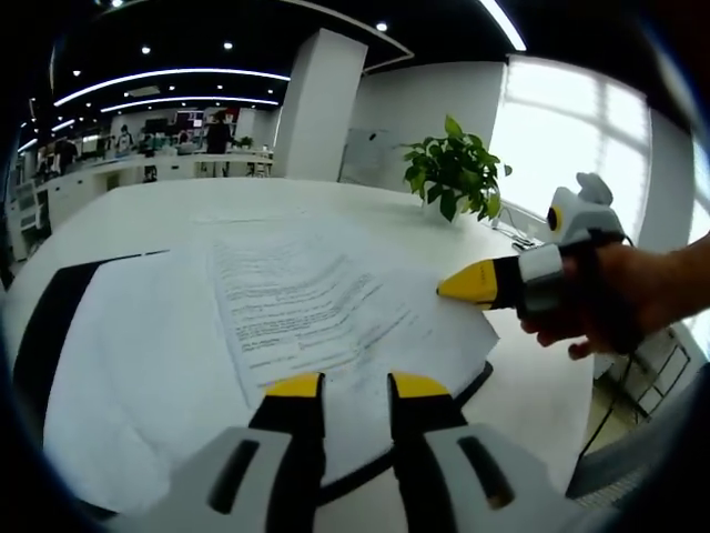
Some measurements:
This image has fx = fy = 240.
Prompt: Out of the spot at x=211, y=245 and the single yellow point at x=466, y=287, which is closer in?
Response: Should be the single yellow point at x=466, y=287.

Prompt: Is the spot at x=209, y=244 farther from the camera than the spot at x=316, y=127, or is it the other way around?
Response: It's the spot at x=316, y=127.

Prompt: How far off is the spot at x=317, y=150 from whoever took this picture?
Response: It's roughly 2590 mm from the lens.

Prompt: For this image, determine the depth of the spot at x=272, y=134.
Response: 5707 mm, roughly.

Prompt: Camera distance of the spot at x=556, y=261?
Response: Its depth is about 112 mm.

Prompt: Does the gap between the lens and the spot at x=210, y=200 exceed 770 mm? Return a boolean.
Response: False

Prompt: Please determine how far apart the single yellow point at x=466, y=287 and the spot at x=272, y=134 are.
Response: Around 7221 mm, point to point.

